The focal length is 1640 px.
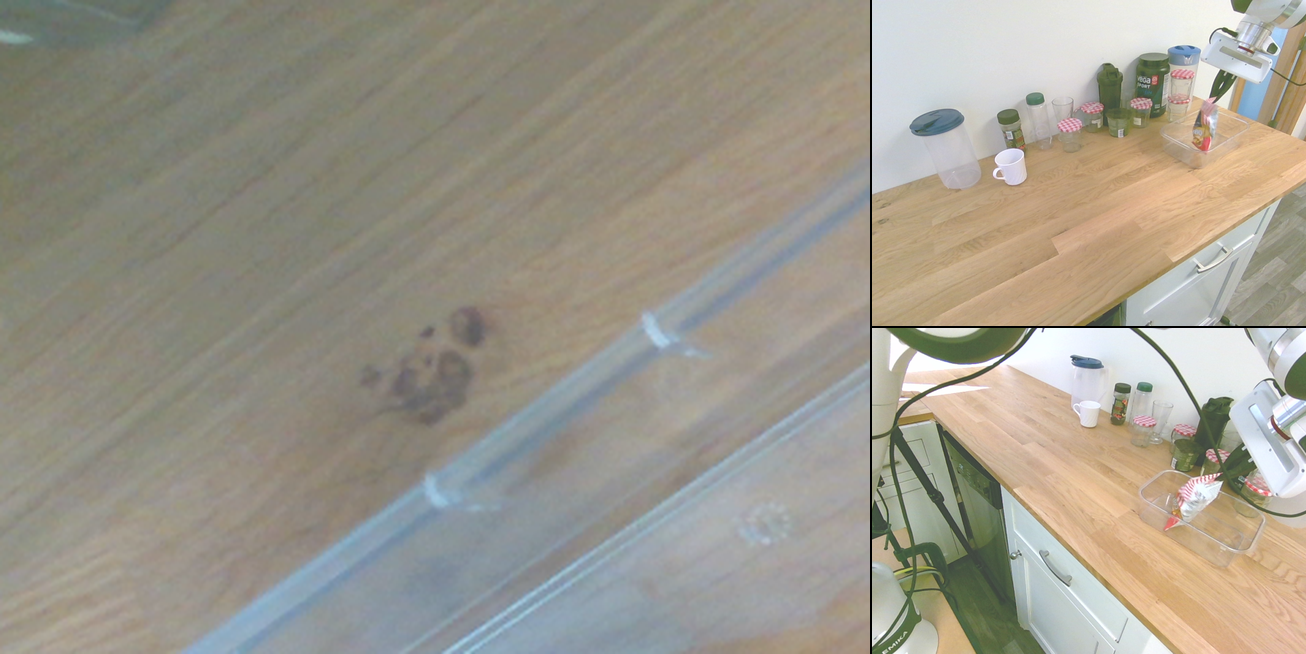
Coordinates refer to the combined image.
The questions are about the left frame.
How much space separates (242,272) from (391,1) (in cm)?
6.1

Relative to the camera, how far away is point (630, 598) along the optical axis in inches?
11.79

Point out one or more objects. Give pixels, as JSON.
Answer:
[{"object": "container", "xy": [676, 331]}]

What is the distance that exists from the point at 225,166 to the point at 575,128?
0.245 ft

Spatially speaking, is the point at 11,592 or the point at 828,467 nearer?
the point at 828,467

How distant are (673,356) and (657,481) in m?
0.023

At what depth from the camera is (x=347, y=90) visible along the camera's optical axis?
0.323m

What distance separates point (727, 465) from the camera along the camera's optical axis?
11.51 inches

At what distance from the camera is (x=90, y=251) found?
34.9 cm

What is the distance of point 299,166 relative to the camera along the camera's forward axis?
328 millimetres

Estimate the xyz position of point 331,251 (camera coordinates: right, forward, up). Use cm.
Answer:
(-2.0, 32.5, 1.5)

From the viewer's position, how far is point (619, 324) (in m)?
0.302

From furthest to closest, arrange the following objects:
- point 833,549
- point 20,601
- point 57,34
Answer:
point 20,601, point 57,34, point 833,549

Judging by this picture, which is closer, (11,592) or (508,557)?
(508,557)

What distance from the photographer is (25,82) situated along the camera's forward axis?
0.355 metres

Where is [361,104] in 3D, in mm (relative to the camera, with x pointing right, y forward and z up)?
(-14, 322, 43)

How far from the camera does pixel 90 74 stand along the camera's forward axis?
34.8cm
